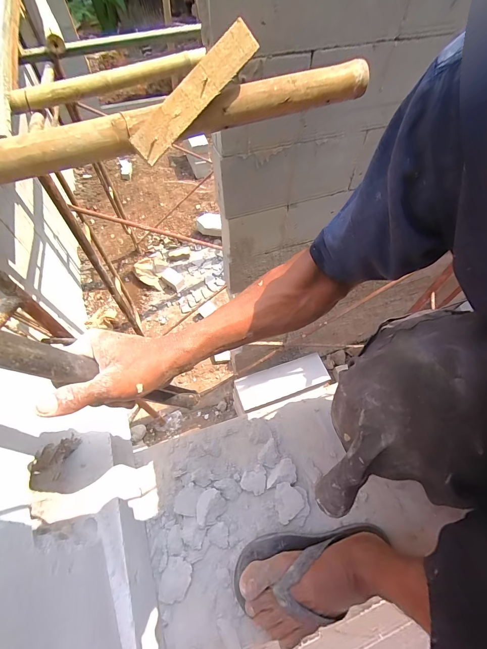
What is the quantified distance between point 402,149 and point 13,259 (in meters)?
1.88

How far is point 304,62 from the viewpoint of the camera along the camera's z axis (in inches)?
25.22

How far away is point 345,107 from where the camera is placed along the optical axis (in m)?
0.75

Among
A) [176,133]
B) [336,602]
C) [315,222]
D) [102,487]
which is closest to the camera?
[336,602]

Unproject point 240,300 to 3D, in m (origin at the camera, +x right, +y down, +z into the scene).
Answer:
(-0.004, -0.027, 0.315)

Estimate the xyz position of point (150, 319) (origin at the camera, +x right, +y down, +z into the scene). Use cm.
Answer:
(-73.4, -4.2, 224.1)

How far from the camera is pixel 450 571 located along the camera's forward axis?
221 mm

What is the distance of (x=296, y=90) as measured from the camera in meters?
0.59

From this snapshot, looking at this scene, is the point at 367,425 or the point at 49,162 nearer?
the point at 367,425

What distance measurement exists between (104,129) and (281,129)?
1.416 feet

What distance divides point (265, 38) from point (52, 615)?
948 millimetres

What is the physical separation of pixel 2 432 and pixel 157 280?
84.79 inches

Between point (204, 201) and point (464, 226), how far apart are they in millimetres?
2655

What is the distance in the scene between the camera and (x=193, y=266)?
2411 millimetres

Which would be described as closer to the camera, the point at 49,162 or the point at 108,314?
the point at 49,162

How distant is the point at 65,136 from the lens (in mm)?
517

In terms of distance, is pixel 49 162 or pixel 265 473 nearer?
pixel 265 473

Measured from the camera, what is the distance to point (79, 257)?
234.4 cm

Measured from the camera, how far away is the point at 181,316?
7.420 ft

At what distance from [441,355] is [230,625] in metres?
0.46

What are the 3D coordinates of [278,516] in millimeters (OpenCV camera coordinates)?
(55, 301, 446)

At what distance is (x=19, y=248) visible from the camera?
63.70 inches

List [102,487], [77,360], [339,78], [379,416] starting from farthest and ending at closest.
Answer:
[339,78]
[102,487]
[77,360]
[379,416]
